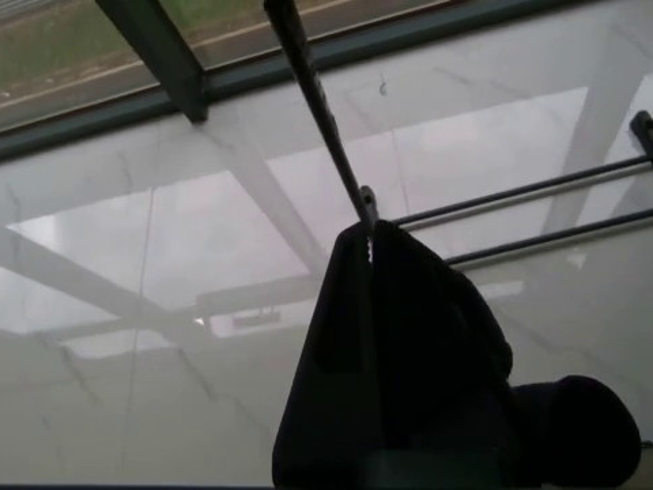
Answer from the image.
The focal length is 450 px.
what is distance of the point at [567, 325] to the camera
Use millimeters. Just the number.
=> 927
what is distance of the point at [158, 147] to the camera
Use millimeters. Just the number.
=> 1400
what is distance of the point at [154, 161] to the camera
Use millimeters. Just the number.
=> 1379
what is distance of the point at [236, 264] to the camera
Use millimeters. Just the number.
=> 1160
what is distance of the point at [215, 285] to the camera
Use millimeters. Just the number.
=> 1148
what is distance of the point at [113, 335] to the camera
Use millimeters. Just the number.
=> 1156
